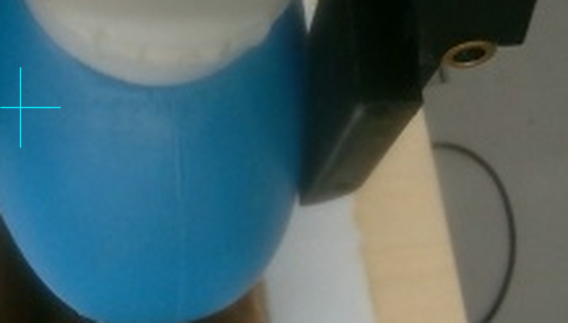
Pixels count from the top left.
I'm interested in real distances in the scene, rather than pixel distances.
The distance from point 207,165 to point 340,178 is 2.4 cm.
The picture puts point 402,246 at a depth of 42.8 cm.
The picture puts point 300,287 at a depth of 38.3 cm.
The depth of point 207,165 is 8.0 cm.
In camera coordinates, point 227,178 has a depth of 8.3 cm.
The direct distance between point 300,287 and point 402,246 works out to 9.0 cm.
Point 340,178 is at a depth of 9.3 cm.
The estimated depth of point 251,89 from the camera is 8.1 cm.
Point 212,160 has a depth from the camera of 8.0 cm.
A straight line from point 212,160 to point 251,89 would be 1.1 cm long.
